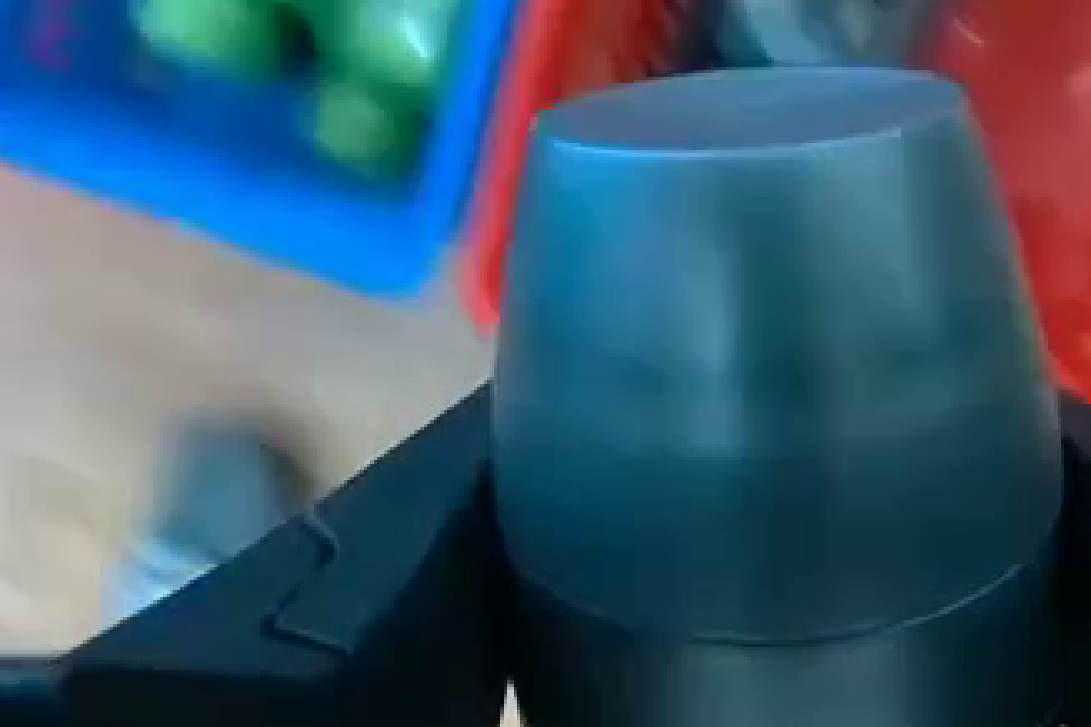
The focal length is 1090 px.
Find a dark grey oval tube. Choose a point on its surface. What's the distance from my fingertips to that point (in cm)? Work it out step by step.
Where the fingertips would meet: pixel (788, 437), depth ~ 10.9 cm
Dark grey oval tube: pixel (779, 488), depth ~ 6.8 cm
Ahead = object depth - fingertip depth = 6.8 - 10.9 = -4.1 cm
Right of the fingertips ~ -0.5 cm
Down from the fingertips ~ -0.4 cm
Distance = sqrt(ahead**2 + right**2 + down**2) = sqrt((-4.1)**2 + (-0.5)**2 + (-0.4)**2) = 4.1 cm
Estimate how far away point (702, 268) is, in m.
0.068
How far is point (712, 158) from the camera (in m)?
0.068
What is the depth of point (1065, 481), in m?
0.087
